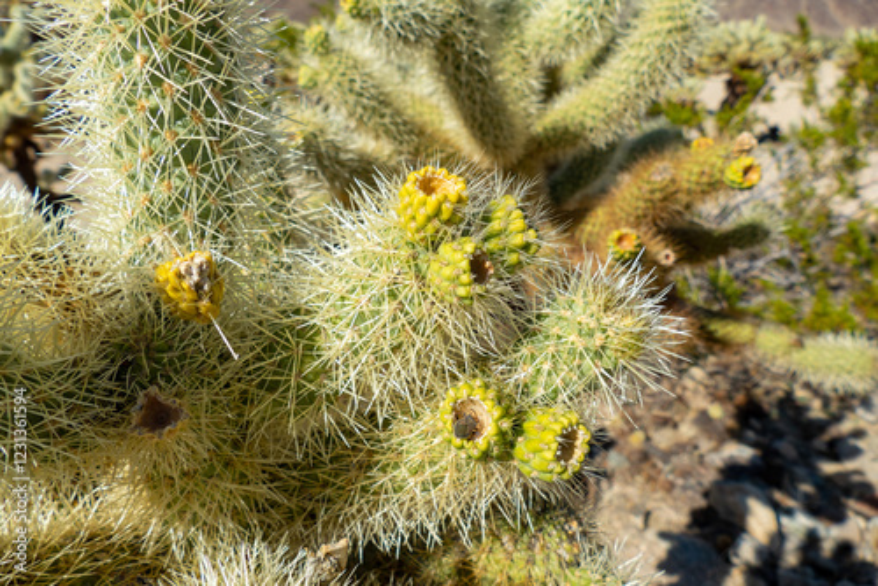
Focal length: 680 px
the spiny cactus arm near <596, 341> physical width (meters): 0.054
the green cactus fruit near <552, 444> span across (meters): 0.024
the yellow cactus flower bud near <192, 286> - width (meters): 0.023
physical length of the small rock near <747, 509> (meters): 0.059
